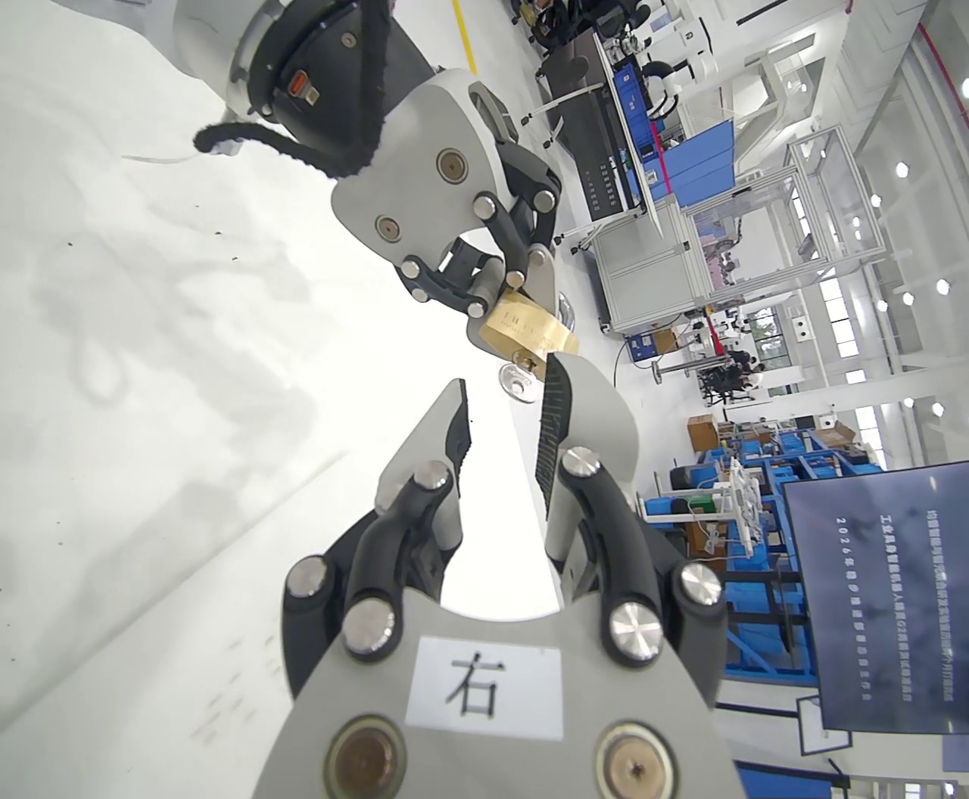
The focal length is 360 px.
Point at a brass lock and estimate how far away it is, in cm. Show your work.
Position in the image: (525, 324)
Edge pixels: (513, 362), (548, 311)
Span in pixels = sqrt((548 - 513)**2 + (362 - 311)**2) = 62 px
Physical span ~ 2.8 cm
Distance from the camera = focal length * physical span / span in pixels = 360 * 2.8 / 62 = 16.3 cm
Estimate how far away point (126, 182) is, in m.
0.239
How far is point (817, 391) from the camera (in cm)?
586.8
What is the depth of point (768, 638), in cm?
218.4
